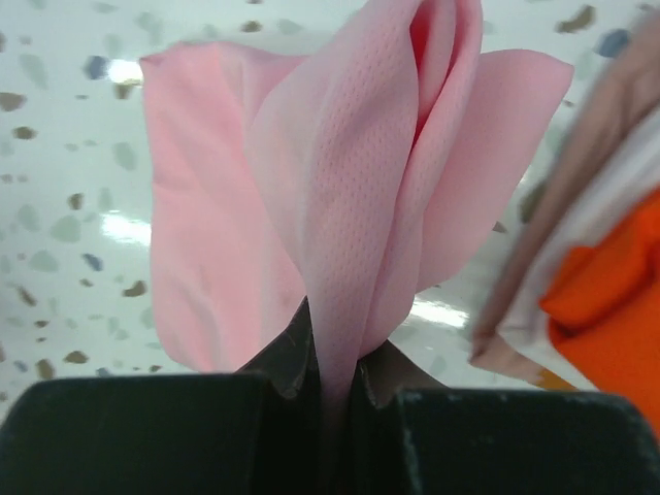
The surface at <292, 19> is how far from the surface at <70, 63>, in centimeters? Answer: It's about 13.9 centimeters.
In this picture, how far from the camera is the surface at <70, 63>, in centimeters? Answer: Depth: 24.4 centimeters.
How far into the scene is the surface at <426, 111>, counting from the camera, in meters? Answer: That's 0.086 meters.
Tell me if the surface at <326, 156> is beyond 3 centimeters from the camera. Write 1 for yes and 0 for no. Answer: 1
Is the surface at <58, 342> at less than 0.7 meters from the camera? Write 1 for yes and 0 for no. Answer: 1
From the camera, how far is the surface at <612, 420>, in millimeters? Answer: The surface at <612, 420> sits about 31 millimeters away.
